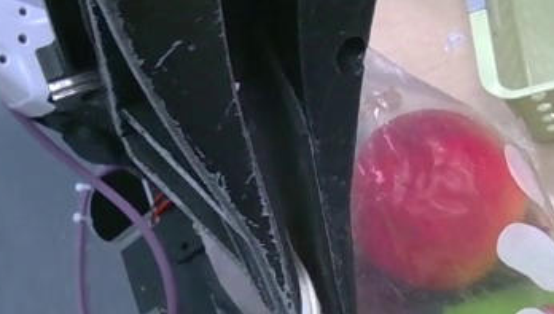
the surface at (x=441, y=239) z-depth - 0.240m
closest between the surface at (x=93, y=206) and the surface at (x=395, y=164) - the surface at (x=395, y=164)
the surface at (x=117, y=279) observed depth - 0.582m
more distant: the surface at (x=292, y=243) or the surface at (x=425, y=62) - the surface at (x=425, y=62)
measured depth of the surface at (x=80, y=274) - 0.606m
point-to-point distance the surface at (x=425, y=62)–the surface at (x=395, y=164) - 0.288m
